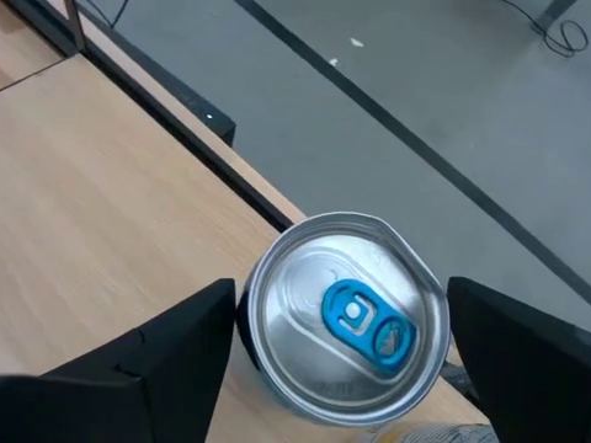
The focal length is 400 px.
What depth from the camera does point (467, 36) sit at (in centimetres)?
189.8

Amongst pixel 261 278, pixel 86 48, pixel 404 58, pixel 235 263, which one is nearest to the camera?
pixel 261 278

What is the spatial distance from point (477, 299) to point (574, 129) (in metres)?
2.183

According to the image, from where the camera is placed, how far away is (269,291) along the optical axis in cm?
10.5

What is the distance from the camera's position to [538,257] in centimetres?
144.8

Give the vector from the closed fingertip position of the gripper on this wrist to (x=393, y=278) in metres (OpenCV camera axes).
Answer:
(0.014, -0.003, 0.005)

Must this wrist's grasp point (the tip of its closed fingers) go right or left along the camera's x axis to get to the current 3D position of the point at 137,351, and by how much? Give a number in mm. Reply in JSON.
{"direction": "left", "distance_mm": 40}

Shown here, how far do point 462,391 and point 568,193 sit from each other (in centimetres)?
174.6

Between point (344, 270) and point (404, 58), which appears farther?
point (404, 58)

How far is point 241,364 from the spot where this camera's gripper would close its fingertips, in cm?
13.1

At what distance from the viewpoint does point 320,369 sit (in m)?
0.102

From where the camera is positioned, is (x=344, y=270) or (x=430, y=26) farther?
(x=430, y=26)

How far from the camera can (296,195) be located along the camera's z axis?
51.61 inches

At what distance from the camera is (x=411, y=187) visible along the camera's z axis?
4.724ft

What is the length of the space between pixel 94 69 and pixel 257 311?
0.244 m

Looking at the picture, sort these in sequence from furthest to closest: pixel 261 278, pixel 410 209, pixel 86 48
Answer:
pixel 410 209, pixel 86 48, pixel 261 278

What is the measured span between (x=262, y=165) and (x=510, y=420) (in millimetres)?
1278

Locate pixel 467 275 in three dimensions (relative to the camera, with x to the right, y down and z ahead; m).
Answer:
(0.585, 0.182, 1.337)

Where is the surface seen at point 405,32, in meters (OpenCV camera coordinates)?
(0.501, -0.857, 1.796)

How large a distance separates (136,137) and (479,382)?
237mm

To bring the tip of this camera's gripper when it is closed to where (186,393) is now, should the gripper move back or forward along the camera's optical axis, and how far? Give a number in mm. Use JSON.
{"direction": "back", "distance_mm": 34}

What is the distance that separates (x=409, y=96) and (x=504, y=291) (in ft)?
2.766

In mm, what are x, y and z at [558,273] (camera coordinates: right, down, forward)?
(974, 194, 1437)

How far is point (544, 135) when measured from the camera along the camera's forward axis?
1745mm

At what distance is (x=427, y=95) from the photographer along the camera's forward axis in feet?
5.457

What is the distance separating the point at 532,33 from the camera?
2053 mm

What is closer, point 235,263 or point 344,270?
point 344,270
